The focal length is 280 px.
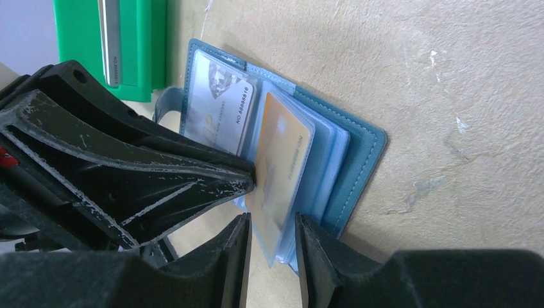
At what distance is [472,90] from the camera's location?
0.309ft

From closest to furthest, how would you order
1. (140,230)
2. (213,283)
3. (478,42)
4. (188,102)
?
(213,283), (478,42), (140,230), (188,102)

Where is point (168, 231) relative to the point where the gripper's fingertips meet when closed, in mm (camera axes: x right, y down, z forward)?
(-66, 19, 24)

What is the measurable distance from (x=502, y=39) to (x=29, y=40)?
0.72m

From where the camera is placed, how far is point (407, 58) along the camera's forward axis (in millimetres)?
109

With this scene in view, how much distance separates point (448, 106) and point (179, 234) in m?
0.32

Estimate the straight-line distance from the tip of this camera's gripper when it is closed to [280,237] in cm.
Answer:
2.2

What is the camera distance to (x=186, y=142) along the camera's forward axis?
172 millimetres

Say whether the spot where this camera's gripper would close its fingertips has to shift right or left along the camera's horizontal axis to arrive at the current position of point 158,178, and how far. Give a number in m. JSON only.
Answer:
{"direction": "left", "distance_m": 0.064}

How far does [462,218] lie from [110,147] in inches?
6.19

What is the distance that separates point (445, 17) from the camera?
97mm

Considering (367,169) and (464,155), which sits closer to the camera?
(464,155)

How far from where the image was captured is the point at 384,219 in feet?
0.41

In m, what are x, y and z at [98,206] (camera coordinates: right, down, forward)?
(-0.094, 0.026, 0.144)

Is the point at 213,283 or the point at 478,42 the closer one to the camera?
the point at 213,283

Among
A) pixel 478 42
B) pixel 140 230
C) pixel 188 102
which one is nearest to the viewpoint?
pixel 478 42

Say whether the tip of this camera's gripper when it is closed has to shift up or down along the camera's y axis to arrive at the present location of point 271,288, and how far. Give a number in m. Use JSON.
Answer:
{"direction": "down", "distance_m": 0.068}

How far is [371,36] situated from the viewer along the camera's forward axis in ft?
0.39

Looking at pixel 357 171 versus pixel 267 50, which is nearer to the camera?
pixel 357 171

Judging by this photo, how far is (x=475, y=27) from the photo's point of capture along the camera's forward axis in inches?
3.59

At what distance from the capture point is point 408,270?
3.3cm

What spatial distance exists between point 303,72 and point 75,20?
31.8 cm

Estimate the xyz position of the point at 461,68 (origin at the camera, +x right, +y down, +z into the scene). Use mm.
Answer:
(64, -31, 96)

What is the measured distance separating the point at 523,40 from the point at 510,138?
0.097ft

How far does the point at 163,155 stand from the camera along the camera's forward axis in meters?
0.15

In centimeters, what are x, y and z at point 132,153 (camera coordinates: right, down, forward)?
(-7.4, -0.2, 14.2)

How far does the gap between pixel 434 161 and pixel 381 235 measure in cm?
4.3
